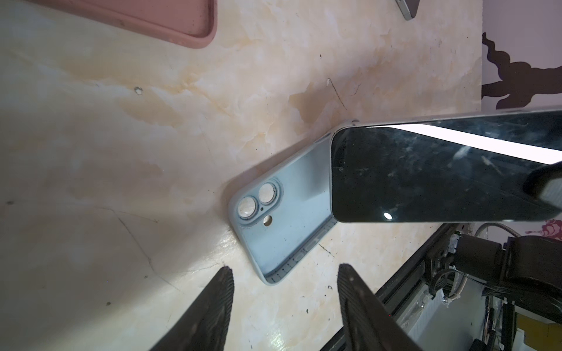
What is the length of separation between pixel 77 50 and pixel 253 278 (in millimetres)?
156

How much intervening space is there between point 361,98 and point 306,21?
0.295 ft

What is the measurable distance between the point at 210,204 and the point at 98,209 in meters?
0.05

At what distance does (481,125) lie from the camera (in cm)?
11.1

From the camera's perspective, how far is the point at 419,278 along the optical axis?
30.9 cm

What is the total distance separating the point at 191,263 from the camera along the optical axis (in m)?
0.12

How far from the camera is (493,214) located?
128mm

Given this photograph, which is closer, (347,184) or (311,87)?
(347,184)

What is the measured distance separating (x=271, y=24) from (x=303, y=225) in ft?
0.49

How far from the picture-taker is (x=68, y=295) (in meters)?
0.09

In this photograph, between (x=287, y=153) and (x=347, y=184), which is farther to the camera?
(x=287, y=153)

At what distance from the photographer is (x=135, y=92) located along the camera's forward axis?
10.1cm

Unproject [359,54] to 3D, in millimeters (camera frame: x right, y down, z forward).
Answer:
(76, -108, 201)

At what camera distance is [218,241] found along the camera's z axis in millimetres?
129

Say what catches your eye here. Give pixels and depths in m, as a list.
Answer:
- black phone [426,176]: 0.125 m
- case [292,218]: 0.162 m

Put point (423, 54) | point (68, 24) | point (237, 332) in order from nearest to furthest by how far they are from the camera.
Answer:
point (68, 24) → point (237, 332) → point (423, 54)

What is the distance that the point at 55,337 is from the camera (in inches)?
3.52

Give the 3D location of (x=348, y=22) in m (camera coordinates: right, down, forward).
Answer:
(0.062, -0.131, 0.190)
